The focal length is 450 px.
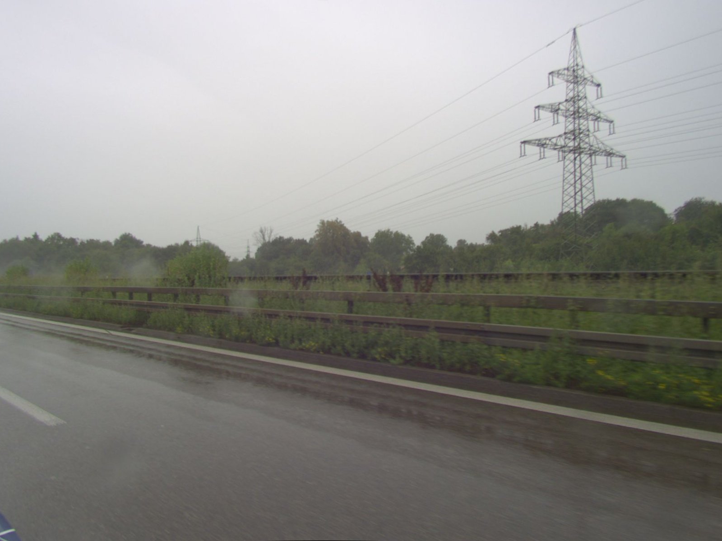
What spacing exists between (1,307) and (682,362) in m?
27.2

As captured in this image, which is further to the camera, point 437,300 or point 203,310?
point 203,310

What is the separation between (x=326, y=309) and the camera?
28.8ft

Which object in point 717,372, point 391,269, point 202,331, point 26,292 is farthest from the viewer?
point 26,292

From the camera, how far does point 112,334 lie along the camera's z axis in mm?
11391

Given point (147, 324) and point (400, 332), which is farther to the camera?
point (147, 324)

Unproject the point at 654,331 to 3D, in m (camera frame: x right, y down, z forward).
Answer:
(3.55, 0.71, 5.76)

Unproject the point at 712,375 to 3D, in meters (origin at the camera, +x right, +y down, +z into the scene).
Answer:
(3.71, 1.08, 5.08)

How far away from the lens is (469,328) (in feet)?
22.6

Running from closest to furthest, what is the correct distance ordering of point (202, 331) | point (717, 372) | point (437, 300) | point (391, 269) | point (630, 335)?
point (717, 372), point (630, 335), point (437, 300), point (391, 269), point (202, 331)

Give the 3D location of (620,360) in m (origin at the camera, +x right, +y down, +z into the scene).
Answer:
(3.07, 1.04, 5.62)

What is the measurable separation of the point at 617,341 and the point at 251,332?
6.86 meters

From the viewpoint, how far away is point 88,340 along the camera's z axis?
14819 mm

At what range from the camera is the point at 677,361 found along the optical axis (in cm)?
534

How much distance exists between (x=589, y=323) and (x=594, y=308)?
197 mm

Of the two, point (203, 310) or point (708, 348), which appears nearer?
point (708, 348)

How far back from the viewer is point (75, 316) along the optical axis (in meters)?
15.0

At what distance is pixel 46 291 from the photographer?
59.9ft

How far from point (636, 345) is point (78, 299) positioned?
56.8 feet

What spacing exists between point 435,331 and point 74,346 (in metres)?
15.4

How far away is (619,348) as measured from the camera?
18.8ft

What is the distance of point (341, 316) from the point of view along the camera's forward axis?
27.2 feet

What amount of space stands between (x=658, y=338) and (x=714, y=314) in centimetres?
62
